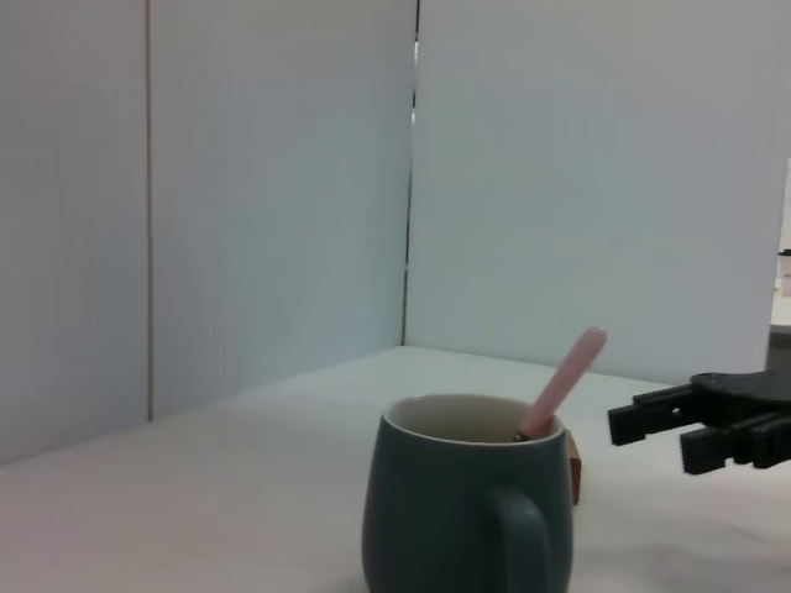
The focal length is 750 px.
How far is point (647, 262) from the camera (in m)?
0.802
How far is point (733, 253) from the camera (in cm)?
76.4
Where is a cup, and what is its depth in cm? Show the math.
Position in the image: (467, 505)
Edges: (367, 493), (570, 493)
Size in the image = 570 - 367 = 203 px
Physical size ≈ 8.5 cm
Depth = focal length × physical size / size in the image = 750 × 8.5 / 203 = 31.4 cm
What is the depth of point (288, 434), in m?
0.585
